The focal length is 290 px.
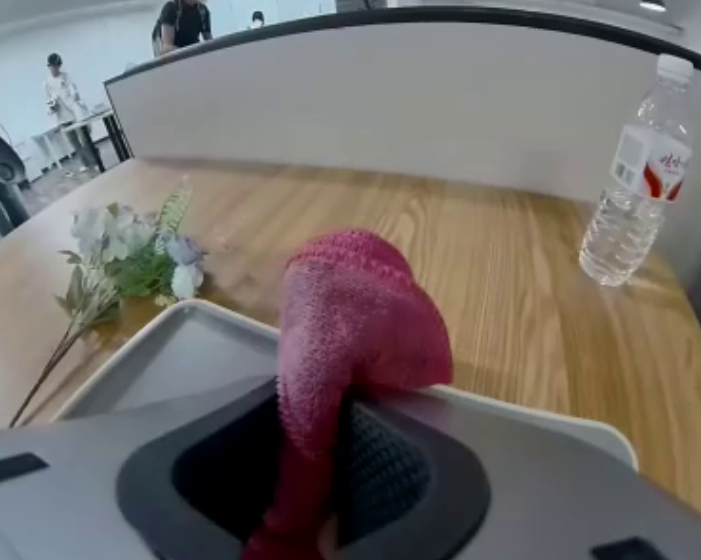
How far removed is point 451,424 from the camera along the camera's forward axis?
0.078 metres

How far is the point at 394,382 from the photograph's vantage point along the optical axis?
0.108 metres

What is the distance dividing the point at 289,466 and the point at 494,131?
1.485 ft

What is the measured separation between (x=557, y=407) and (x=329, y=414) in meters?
0.202

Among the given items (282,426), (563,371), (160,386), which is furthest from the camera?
(563,371)

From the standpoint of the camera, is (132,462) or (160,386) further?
(160,386)

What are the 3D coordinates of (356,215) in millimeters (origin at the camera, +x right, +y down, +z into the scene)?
(9, -88, 388)

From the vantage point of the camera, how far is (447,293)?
0.931 ft

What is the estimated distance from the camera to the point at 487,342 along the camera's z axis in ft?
0.794

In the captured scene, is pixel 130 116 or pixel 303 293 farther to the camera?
pixel 130 116

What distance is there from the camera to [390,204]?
1.327 feet

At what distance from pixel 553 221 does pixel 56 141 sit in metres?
5.564

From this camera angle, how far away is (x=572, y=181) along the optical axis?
0.373 m

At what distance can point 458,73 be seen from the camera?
0.327 meters

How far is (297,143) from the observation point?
485 mm

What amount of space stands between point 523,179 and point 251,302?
1.395ft

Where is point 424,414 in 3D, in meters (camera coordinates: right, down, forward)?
(0.022, 0.040, 0.084)

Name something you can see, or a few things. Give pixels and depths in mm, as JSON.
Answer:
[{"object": "cloth", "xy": [354, 312], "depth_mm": 101}]
